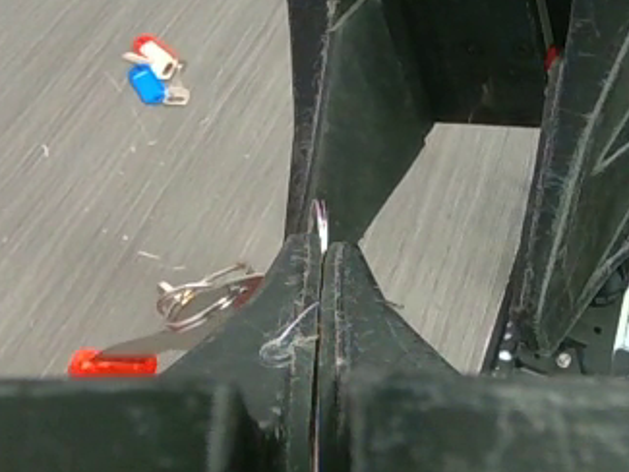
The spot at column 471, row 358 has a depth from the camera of 57.3 cm.
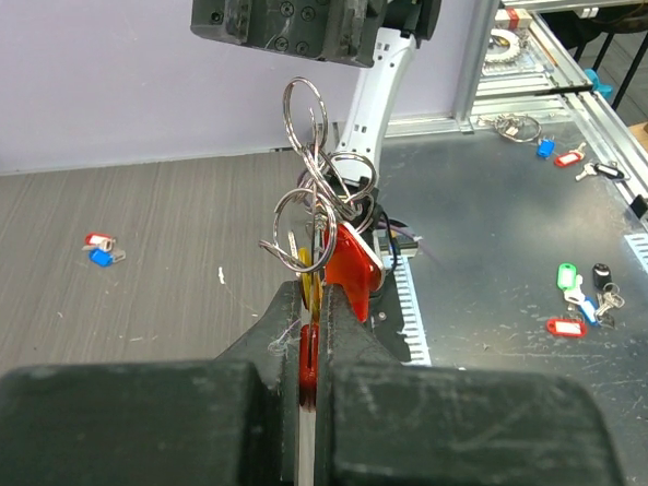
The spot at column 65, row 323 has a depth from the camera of 62.0 cm.
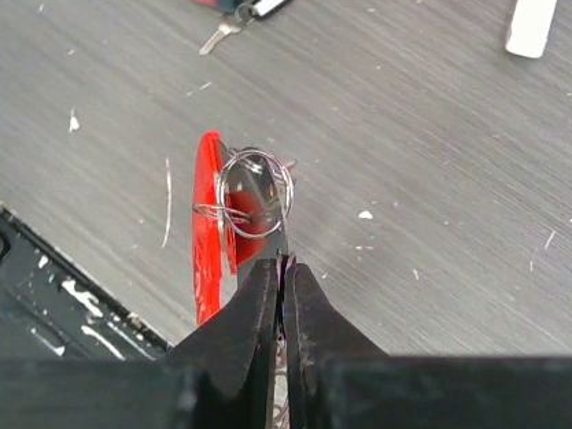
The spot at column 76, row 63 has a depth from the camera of 50.1 cm.
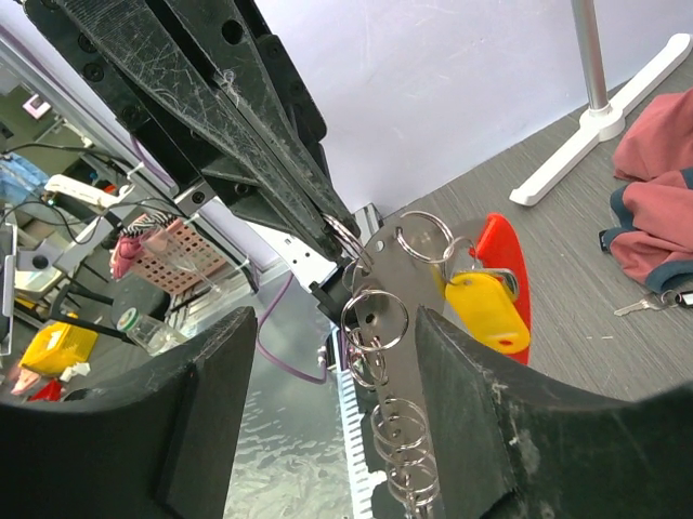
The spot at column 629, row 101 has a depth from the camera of 62.3 cm.
